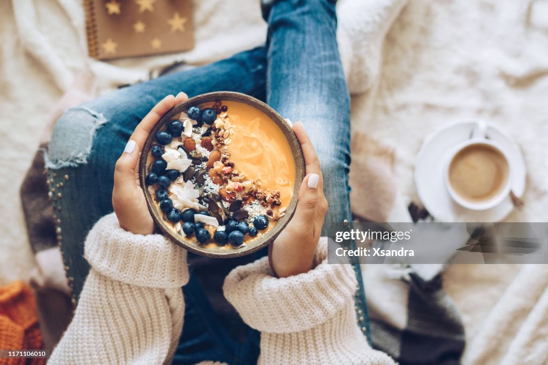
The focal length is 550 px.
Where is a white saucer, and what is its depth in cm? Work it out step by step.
Location: (436, 170)
Opposite edges: (415, 173), (525, 173)
Size in the image = 525 − 415 = 110 px
Physical size ≈ 13.9 cm
Distance from the camera = focal length × physical size ÷ size in the image = 550 × 13.9 ÷ 110 = 69.5 cm
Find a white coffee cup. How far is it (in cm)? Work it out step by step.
Location: (479, 141)
Opposite edges: (478, 120), (479, 209)
Size in the image = √((479 − 478)² + (209 − 120)²) = 89 px
Physical size ≈ 10.9 cm
Distance from the camera = focal length × physical size ÷ size in the image = 550 × 10.9 ÷ 89 = 67.4 cm
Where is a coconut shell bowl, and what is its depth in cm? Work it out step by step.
Location: (221, 173)
Opposite edges: (206, 255), (236, 93)
Size in the image = √((236 − 206)² + (255 − 93)²) = 165 px
Physical size ≈ 15.0 cm
Distance from the camera = focal length × physical size ÷ size in the image = 550 × 15.0 ÷ 165 = 50.0 cm
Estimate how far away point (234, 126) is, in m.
0.503
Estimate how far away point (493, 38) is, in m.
0.727
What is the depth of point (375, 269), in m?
0.727
